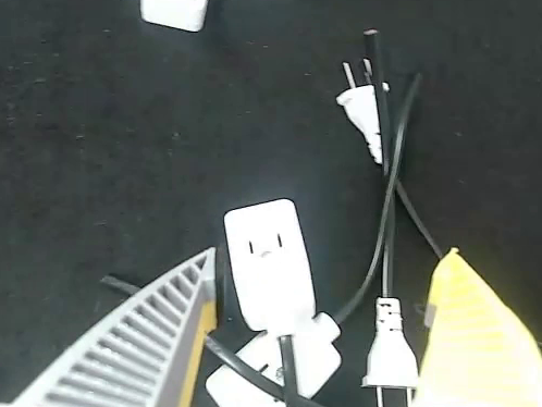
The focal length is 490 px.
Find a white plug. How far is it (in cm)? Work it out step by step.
Pixel: (393, 369)
Edges: (368, 362), (416, 362)
Size in the image = 416 - 368 = 48 px
Real size ≈ 2.0 cm
Distance from the camera = focal length × real size / size in the image = 490 × 2.0 / 48 = 20.4 cm
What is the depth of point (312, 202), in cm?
23.5
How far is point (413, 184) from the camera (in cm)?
25.0
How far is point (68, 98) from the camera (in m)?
0.226
